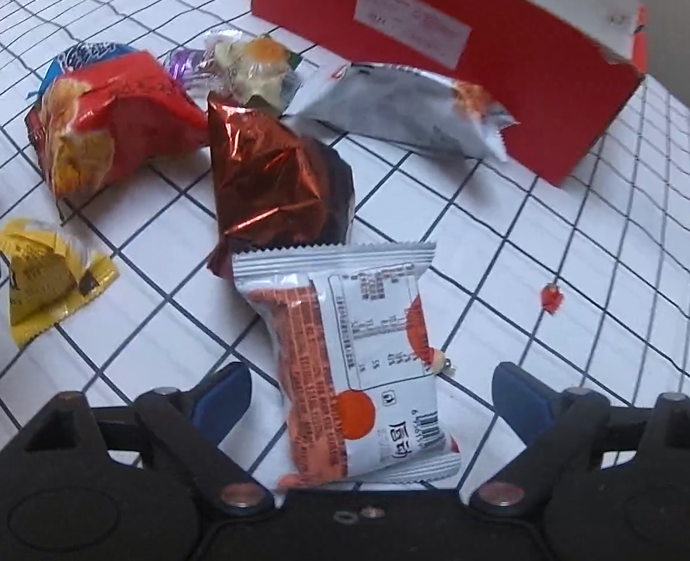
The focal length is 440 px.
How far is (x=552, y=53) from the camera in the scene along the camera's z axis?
0.651 feet

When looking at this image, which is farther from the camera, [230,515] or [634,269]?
[634,269]

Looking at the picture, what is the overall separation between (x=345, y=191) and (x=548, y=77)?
144mm

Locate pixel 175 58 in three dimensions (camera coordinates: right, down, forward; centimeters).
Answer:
(-11.8, -14.9, 25.6)

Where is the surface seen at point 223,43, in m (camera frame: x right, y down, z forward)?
(-0.079, -0.147, 0.239)

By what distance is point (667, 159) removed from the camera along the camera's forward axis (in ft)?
1.077

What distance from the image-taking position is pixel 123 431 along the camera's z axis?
82 millimetres

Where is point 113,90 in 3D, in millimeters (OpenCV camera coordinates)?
(-104, -83, 162)

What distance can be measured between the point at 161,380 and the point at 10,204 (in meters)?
0.141

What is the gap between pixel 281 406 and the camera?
17.5 centimetres

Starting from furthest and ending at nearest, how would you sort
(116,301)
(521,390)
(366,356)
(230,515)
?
(116,301), (366,356), (521,390), (230,515)

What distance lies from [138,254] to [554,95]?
24.1cm

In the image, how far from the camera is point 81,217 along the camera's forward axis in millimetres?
196

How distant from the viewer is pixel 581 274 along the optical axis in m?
0.236

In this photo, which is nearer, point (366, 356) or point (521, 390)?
point (521, 390)

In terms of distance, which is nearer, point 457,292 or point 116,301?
point 116,301

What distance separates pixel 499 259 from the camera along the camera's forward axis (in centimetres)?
23.0

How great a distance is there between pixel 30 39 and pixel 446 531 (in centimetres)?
42.2

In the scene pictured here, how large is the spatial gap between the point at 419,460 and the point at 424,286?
87 millimetres

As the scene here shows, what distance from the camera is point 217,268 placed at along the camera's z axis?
0.158 m

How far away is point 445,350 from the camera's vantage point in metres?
0.199

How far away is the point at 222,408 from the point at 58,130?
138 millimetres

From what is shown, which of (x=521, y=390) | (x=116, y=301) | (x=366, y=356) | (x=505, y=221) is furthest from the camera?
(x=505, y=221)
